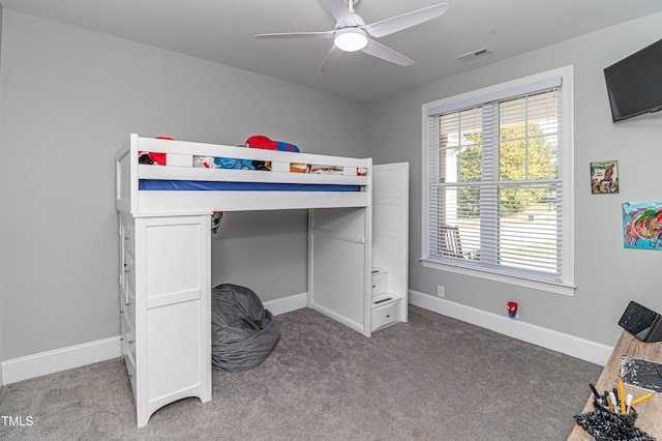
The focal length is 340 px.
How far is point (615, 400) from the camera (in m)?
1.19
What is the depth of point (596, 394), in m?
1.20
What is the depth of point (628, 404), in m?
1.11
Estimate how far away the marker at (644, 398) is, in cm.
121.4
